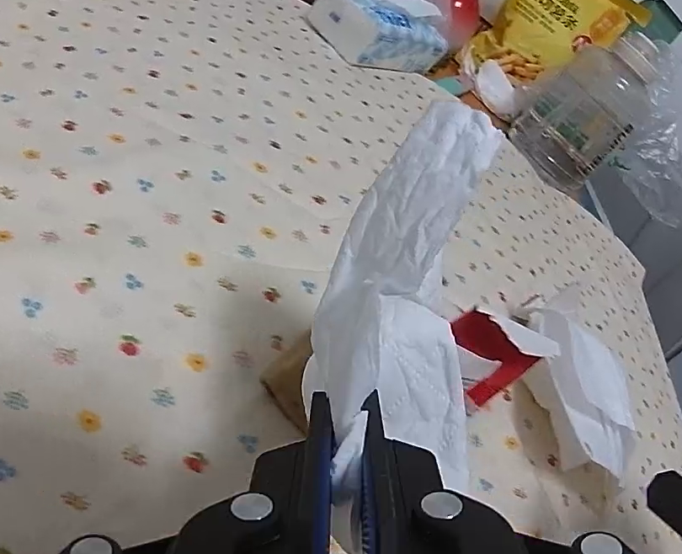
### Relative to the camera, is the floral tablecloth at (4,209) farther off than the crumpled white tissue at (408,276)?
yes

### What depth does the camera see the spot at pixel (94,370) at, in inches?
approx. 6.2 in

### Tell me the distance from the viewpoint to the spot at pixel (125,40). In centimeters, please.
approx. 29.6 cm

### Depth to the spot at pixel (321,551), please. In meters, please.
approx. 0.072 m

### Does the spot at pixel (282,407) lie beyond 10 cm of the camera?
yes

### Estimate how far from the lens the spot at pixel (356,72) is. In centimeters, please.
approx. 47.7 cm

